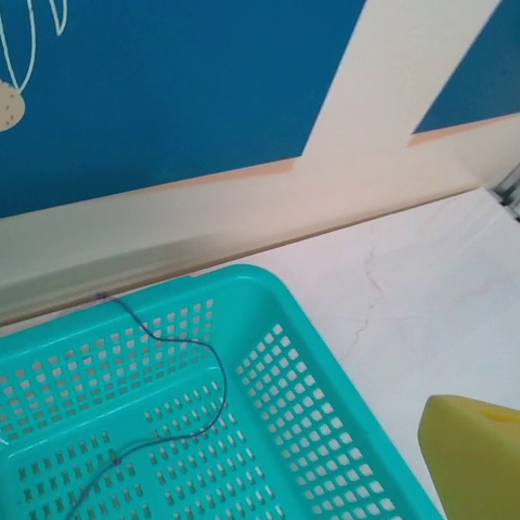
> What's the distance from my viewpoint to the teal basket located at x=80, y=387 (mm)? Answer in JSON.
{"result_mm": 306}
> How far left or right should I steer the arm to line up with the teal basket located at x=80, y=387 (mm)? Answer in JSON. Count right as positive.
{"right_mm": -89}
